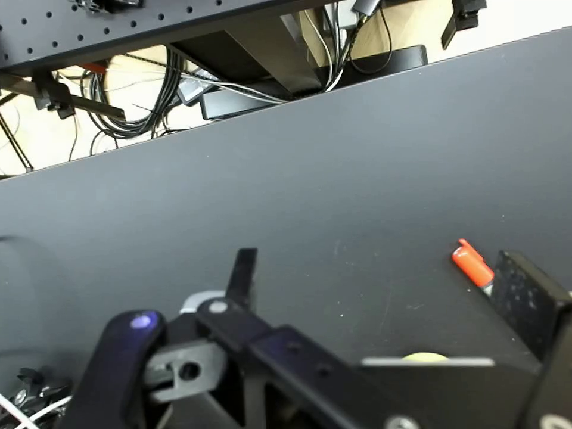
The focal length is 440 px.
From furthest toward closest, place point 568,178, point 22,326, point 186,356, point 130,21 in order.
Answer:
point 22,326, point 130,21, point 568,178, point 186,356

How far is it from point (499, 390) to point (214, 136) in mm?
383

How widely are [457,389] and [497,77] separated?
1.195 ft

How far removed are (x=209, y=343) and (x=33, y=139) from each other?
5.603 ft

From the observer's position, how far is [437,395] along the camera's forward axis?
0.086 metres

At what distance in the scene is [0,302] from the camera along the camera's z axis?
0.503m

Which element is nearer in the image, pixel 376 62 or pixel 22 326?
pixel 22 326

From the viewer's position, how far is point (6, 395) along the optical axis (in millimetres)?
512

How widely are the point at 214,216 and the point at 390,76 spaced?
0.707 ft

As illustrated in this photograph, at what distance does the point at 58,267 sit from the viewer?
484 mm

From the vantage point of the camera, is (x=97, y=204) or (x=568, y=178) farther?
(x=97, y=204)

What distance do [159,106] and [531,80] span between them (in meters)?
1.199

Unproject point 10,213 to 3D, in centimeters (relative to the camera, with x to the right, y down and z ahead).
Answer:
(-30.3, -0.1, 49.0)

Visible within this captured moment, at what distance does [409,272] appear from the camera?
41.0cm

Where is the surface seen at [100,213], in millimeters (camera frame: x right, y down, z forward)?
(-196, -1, 468)

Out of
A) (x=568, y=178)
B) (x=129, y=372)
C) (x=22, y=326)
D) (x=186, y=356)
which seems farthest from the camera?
(x=22, y=326)

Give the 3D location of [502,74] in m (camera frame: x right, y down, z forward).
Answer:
(0.189, -0.122, 0.379)

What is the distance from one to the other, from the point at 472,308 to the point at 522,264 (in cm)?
28.8

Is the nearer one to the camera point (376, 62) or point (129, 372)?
point (129, 372)

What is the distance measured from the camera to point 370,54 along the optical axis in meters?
1.248

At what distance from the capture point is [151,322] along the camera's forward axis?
0.108 meters

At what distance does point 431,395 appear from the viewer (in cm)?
8.6

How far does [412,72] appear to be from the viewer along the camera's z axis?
394 mm
